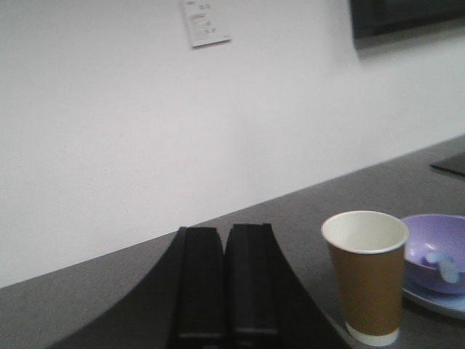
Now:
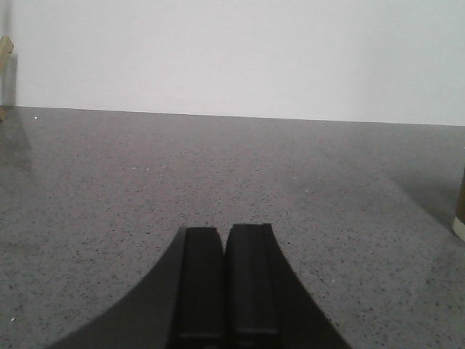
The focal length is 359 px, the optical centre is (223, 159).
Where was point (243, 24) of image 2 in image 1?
[122, 164]
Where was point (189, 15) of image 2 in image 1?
[69, 174]
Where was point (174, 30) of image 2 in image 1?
[59, 191]
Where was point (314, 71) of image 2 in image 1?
[200, 179]
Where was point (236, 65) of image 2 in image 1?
[129, 199]
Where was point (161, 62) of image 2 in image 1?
[55, 223]
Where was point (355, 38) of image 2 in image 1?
[223, 143]
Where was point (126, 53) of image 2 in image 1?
[15, 228]
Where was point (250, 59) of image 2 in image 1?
[140, 190]
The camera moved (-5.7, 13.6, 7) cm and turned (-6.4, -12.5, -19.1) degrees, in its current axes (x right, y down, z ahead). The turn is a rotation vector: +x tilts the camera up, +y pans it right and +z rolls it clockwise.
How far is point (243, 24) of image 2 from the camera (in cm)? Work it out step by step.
Match in image 1: (122, 164)
Lens distortion: small
Corrected for the turn = (122, 164) rotated by (6.4, 12.5, 19.1) degrees = (211, 105)
Parallax in y = 105 - 24 = 81 px
Pixels from centre = 105 - 159 = -54 px
Depth = (focal length · move down - pixels from centre · move ahead) / parallax = (359 · 13.6 - (-54) · 7) / 81 = (4882.4 - (-378)) / 81 = 5260.4 / 81 = 64.9 cm
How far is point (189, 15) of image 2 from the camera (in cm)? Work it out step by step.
Match in image 1: (69, 174)
Lens distortion: small
Corrected for the turn = (69, 174) rotated by (6.4, 12.5, 19.1) degrees = (163, 99)
Parallax in y = 99 - 15 = 84 px
Pixels from centre = 99 - 159 = -60 px
Depth = (focal length · move down - pixels from centre · move ahead) / parallax = (359 · 13.6 - (-60) · 7) / 84 = (4882.4 - (-420)) / 84 = 5302.4 / 84 = 63.1 cm
